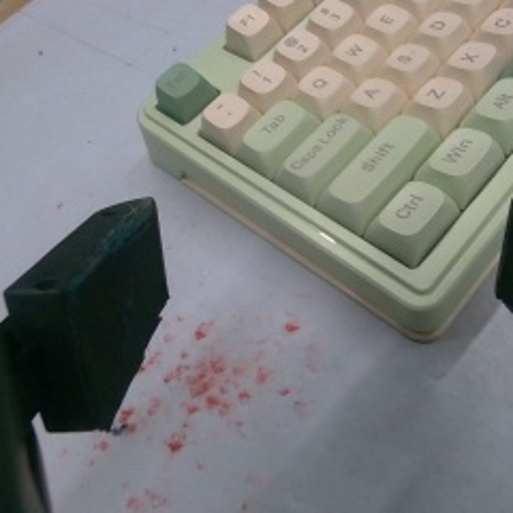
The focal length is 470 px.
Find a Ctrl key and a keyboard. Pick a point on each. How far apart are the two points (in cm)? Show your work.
Ctrl key: pixel (420, 214), depth ≈ 12.7 cm
Keyboard: pixel (362, 118), depth ≈ 15.1 cm
Difference in the image plane ≈ 3.6 cm
Depth difference = 15.1 - 12.7 = 2.4 cm
Straight-line distance = √(difference in the image plane² + depth difference²) = √(3.6² + 2.4²) = 4.3 cm
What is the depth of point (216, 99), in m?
0.164
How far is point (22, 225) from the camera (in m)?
0.212
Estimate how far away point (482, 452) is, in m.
0.119
